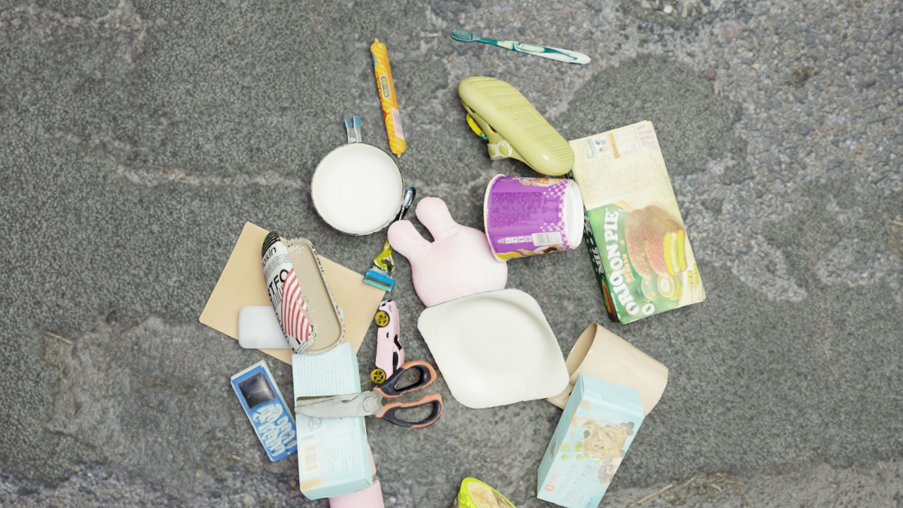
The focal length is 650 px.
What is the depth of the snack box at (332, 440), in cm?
78.0
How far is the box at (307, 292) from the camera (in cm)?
80.9
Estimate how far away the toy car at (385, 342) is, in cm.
82.5
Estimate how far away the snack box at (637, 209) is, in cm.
83.1
